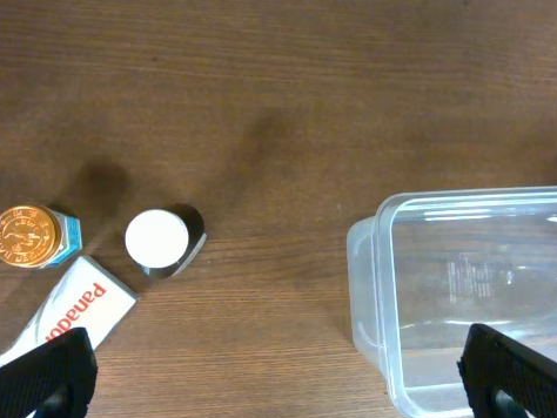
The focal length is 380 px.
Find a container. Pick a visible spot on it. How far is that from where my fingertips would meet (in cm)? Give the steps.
Where the fingertips would meet: at (278, 347), depth ≈ 9.5 cm
Container: at (37, 236), depth ≈ 23.9 cm
Ahead = object depth - fingertip depth = 23.9 - 9.5 = 14.4 cm
Right of the fingertips ≈ -15.4 cm
Down from the fingertips ≈ -1.8 cm
Total distance = √(ahead² + right² + down²) = √(14.4² + (-15.4)² + (-1.8)²) = 21.2 cm
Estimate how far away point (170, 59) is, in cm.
31.8
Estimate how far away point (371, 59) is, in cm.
34.6
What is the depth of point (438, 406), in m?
0.226
